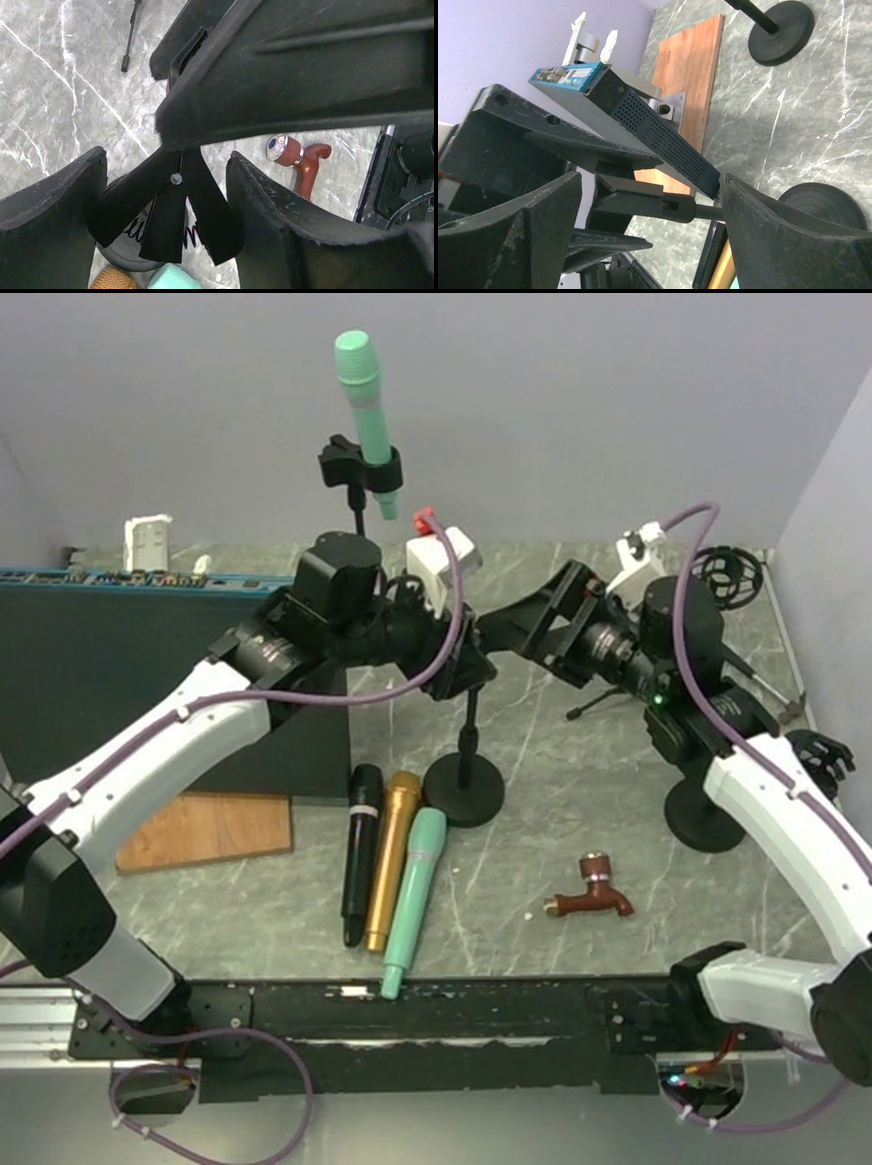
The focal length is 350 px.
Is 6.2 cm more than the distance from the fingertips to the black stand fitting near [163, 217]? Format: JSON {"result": true}
